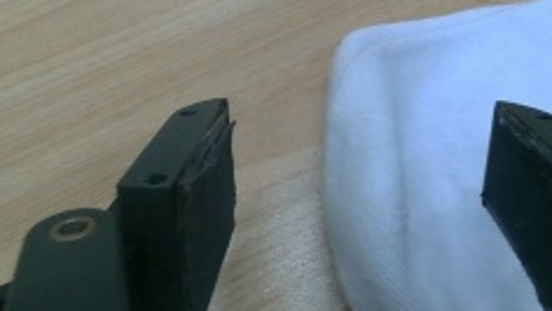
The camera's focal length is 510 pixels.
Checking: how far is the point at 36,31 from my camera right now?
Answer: 0.158 metres.
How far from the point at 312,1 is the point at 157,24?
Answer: 0.047 metres.
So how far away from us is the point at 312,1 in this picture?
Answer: 0.154 metres.
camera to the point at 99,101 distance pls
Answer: 0.146 metres.
